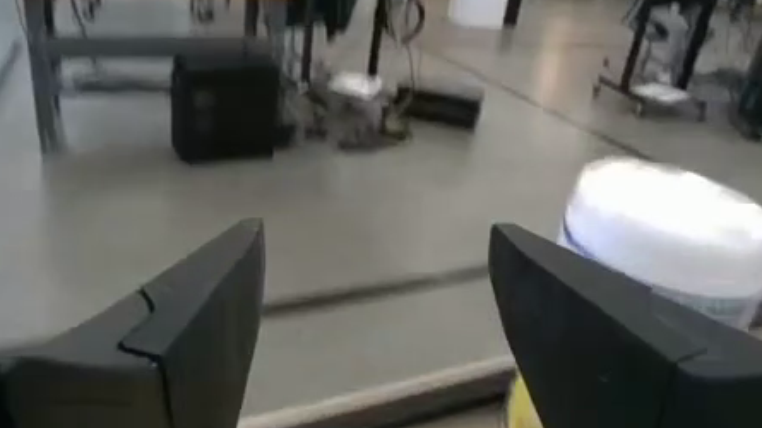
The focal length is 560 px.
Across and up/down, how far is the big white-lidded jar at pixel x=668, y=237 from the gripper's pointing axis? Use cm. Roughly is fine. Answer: Right by 15 cm, down by 7 cm.
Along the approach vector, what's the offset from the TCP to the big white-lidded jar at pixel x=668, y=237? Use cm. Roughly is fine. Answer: Roughly 13 cm.
